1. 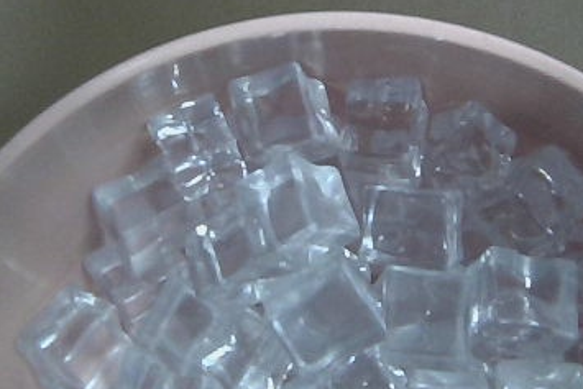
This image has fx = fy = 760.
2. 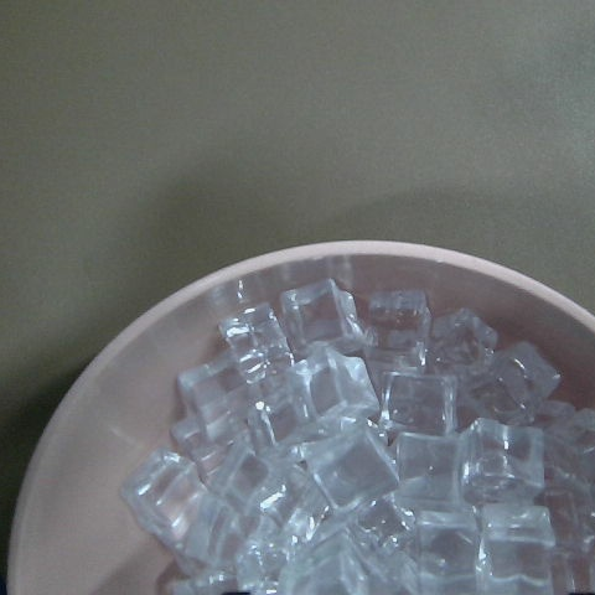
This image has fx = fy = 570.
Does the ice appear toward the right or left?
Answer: right
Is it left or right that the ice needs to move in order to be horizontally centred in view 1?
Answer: left
